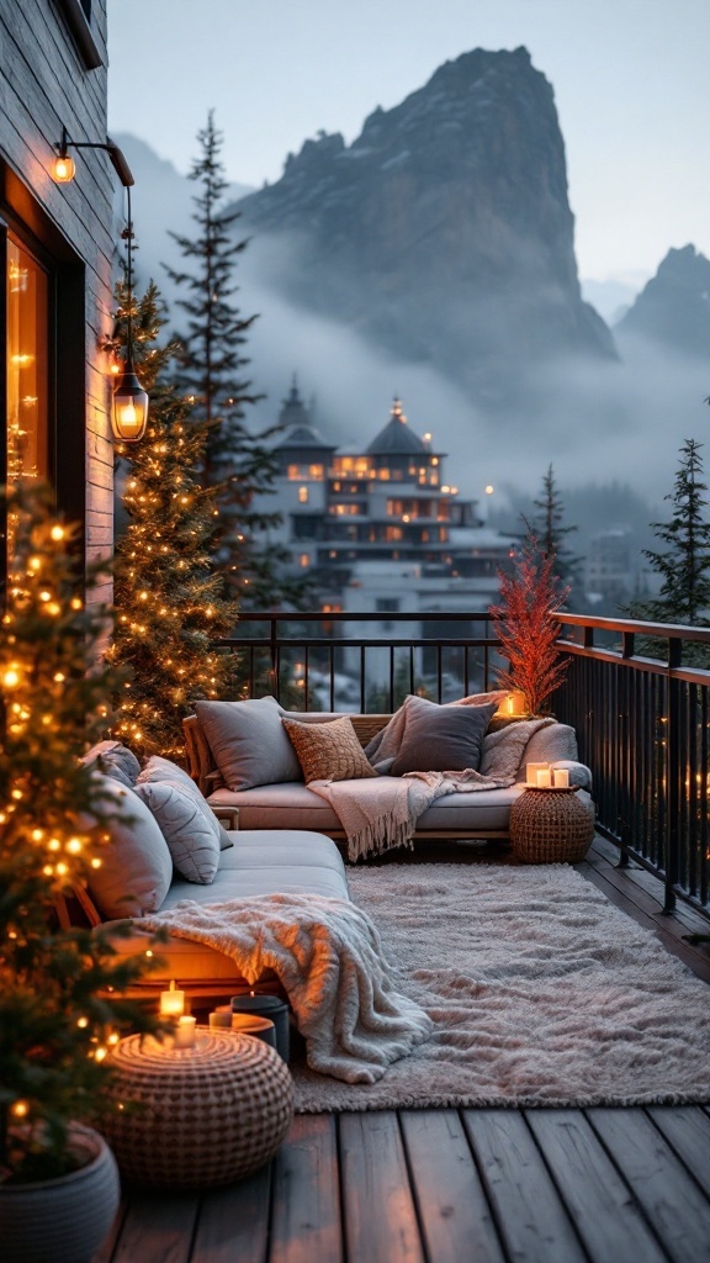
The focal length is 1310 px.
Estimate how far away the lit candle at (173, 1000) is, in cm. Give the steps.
Opposite edges: (173, 980), (169, 1019)
Physical span ≈ 8.2 cm
Apparent span = √((173 - 169)² + (1019 - 980)²) = 39 px
Depth = focal length · physical span / apparent span = 1310 · 8.2 / 39 = 275.4 cm
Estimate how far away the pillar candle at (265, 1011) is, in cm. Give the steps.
Opposite edges: (231, 998), (290, 1054)
Physical span ≈ 19.3 cm
Apparent span = √((290 - 231)² + (1054 - 998)²) = 81 px
Depth = focal length · physical span / apparent span = 1310 · 19.3 / 81 = 312.1 cm
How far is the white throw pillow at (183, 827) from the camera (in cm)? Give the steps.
Opposite edges: (159, 781), (210, 884)
Physical span ≈ 33.0 cm
Apparent span = √((210 - 159)² + (884 - 781)²) = 115 px
Depth = focal length · physical span / apparent span = 1310 · 33.0 / 115 = 375.9 cm
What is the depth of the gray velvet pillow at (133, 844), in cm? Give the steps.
Opposite edges: (126, 786), (116, 920)
Physical span ≈ 34.1 cm
Apparent span = √((126 - 116)² + (920 - 786)²) = 134 px
Depth = focal length · physical span / apparent span = 1310 · 34.1 / 134 = 333.4 cm
